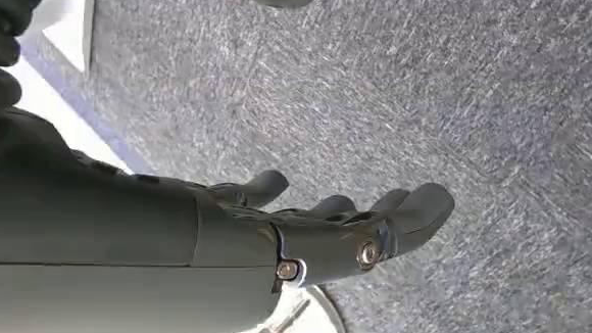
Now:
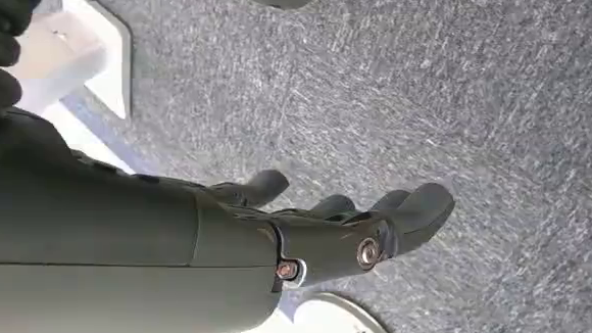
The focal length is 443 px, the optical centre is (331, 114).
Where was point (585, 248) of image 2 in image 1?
[519, 238]
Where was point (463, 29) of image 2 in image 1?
[431, 21]
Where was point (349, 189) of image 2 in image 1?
[306, 164]
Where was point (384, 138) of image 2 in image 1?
[345, 118]
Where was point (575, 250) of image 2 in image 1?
[510, 239]
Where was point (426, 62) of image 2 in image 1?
[392, 49]
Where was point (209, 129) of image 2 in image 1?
[171, 91]
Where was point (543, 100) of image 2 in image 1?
[497, 98]
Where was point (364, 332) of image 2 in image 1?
[309, 300]
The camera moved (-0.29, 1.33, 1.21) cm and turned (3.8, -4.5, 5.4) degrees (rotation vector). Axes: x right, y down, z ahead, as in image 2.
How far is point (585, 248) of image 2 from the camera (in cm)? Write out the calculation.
Same point in image 1: (519, 238)
Lens distortion: small
With the camera's turn undone = (519, 238) rotated by (-3.8, 4.5, -5.4) degrees = (579, 255)
Shift in y = 255 - 248 = 7 px, too small to triangulate
Depth by eye: about 66.1 cm
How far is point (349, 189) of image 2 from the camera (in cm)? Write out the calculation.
Same point in image 1: (306, 164)
Lens distortion: small
With the camera's turn undone = (306, 164) rotated by (-3.8, 4.5, -5.4) degrees = (347, 194)
Shift in y = 194 - 189 = 5 px, too small to triangulate
Depth by eye: about 90.7 cm
